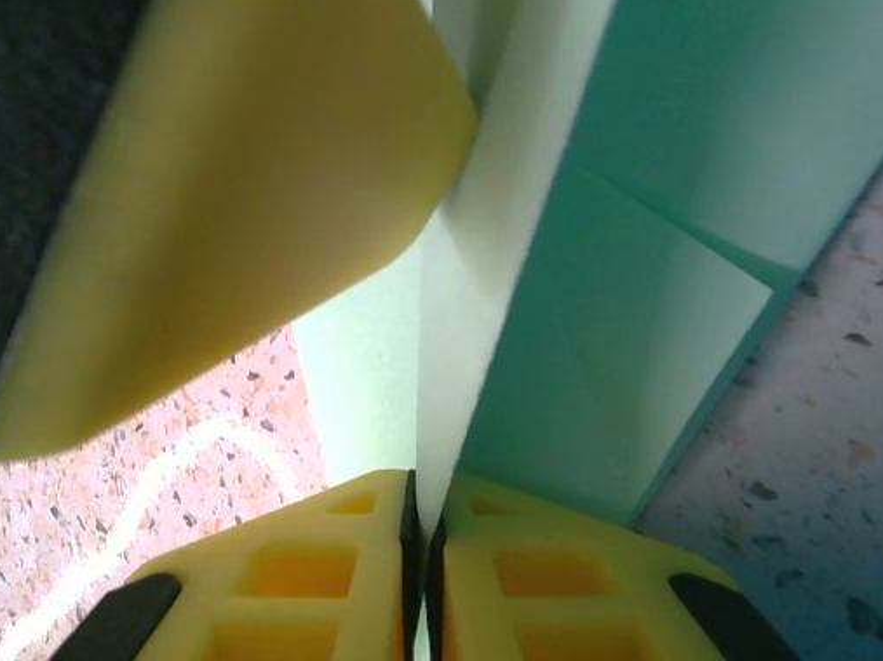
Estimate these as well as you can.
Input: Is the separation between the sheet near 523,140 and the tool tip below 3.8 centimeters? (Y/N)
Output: N.
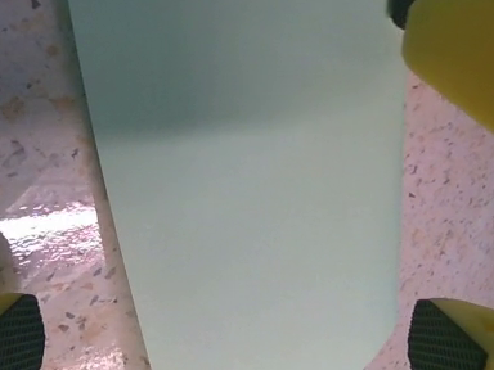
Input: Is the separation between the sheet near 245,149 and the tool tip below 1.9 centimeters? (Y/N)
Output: N.
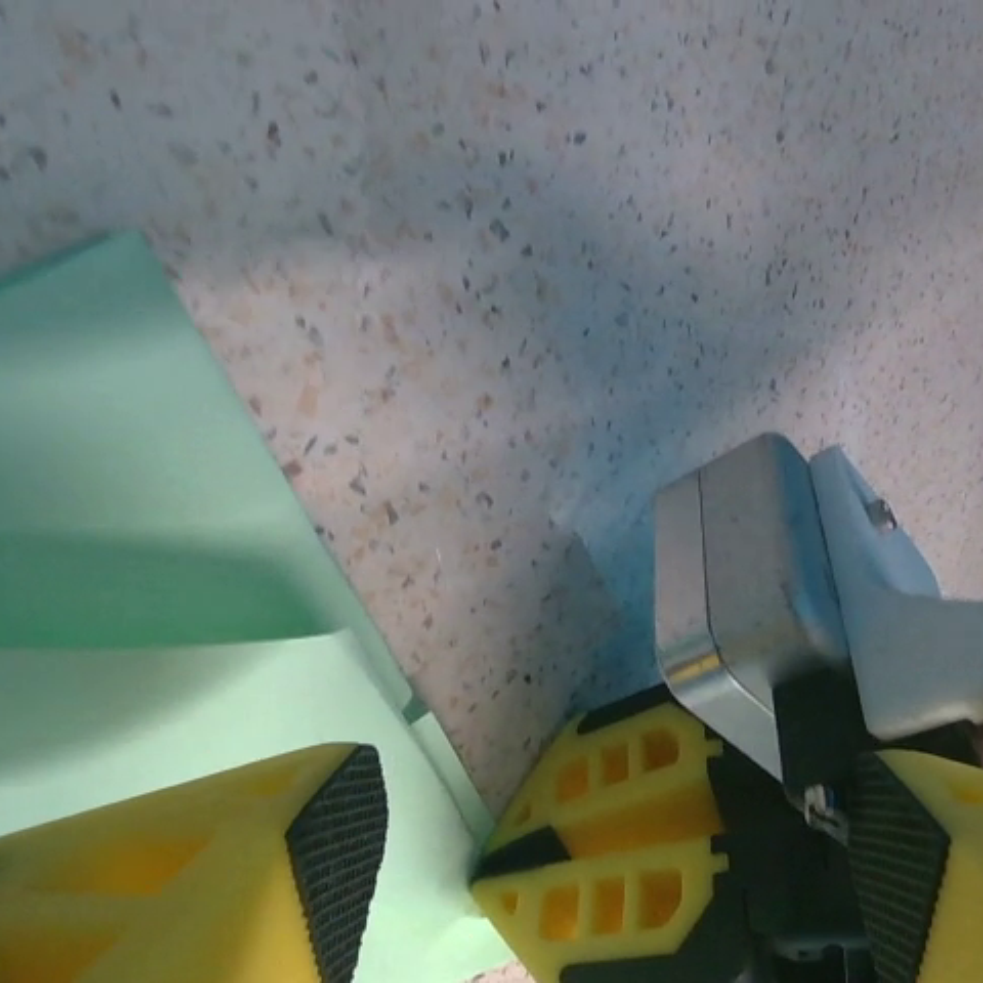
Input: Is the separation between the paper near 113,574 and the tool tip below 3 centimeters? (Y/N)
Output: N.
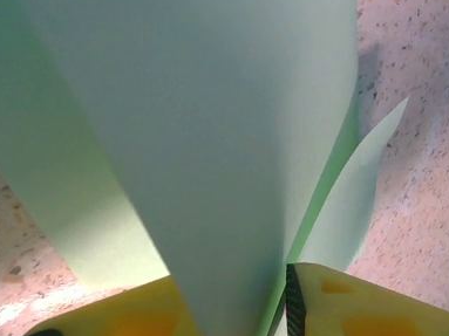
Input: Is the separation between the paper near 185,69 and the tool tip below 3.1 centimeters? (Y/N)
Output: N.
